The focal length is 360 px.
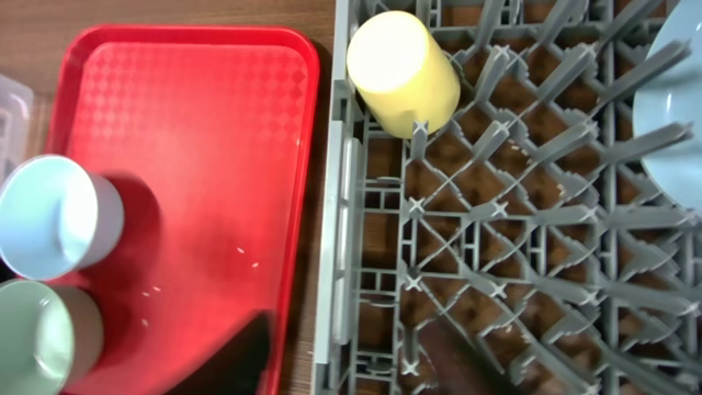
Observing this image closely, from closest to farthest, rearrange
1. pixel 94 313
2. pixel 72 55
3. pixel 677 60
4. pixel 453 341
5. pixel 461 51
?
pixel 453 341
pixel 677 60
pixel 461 51
pixel 94 313
pixel 72 55

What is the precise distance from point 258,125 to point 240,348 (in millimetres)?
316

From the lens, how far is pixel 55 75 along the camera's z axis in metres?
0.421

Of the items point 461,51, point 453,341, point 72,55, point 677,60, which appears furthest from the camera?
point 72,55

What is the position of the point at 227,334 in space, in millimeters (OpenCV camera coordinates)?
(-116, 133, 341)

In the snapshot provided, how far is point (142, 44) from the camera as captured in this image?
15.76 inches

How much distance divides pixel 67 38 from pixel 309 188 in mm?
362

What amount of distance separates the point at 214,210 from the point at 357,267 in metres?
0.159

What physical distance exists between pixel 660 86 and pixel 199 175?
0.406m

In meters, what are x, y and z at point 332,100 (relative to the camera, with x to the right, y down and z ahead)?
(-0.010, -0.066, 0.247)

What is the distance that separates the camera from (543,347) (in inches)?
10.89

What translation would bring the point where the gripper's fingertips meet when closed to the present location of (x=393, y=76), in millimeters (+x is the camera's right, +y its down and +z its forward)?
(30, -114, 140)

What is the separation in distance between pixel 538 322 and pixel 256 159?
0.294 meters

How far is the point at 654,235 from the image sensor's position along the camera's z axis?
27.4 centimetres

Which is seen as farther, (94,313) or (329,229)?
(94,313)

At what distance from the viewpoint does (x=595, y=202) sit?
11.03 inches

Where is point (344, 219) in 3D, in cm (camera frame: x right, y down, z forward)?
(-0.2, 1.7, 24.7)

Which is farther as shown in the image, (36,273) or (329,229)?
(36,273)

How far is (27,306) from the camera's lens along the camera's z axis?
355mm

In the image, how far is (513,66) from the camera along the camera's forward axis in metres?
0.300

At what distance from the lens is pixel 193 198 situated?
1.197 feet

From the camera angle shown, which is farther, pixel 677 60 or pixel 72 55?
pixel 72 55

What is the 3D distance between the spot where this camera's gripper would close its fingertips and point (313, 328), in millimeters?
251

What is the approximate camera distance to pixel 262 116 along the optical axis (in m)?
0.362

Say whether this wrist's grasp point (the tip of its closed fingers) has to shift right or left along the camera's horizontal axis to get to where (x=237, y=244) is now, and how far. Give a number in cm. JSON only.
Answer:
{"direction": "left", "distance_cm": 10.8}

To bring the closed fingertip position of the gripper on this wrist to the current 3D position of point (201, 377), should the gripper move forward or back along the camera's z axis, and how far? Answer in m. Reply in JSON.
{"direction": "back", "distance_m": 0.036}

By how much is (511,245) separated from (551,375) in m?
0.108
